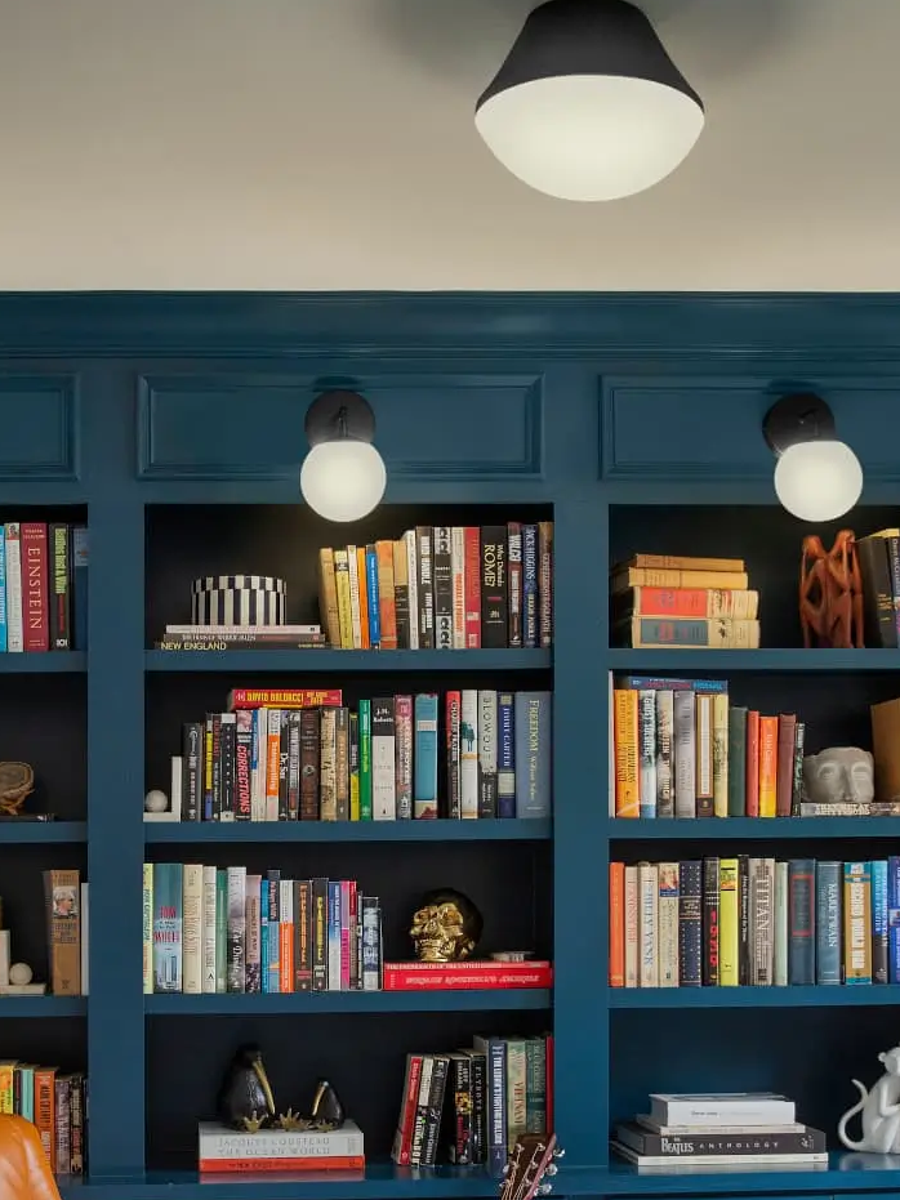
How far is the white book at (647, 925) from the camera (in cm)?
368.9
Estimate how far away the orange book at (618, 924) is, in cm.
369.1
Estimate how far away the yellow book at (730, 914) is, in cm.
370.5
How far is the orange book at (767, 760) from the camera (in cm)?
373.6
